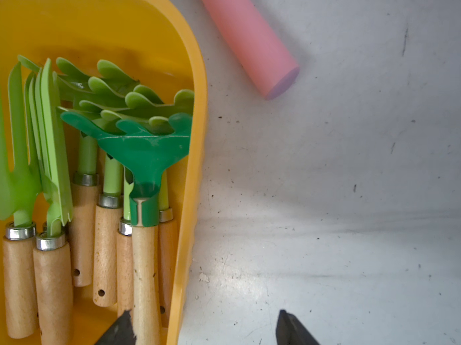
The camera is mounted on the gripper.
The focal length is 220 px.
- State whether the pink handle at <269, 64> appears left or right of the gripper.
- For alignment with the pink handle at <269, 64>, the direction of travel is right.
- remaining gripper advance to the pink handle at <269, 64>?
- For the fingertips to be even with the pink handle at <269, 64>, the arm must advance 8.9 centimeters.
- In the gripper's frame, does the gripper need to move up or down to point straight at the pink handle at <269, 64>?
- For pointing at the pink handle at <269, 64>, the required vertical shift in the end effector's frame is up.
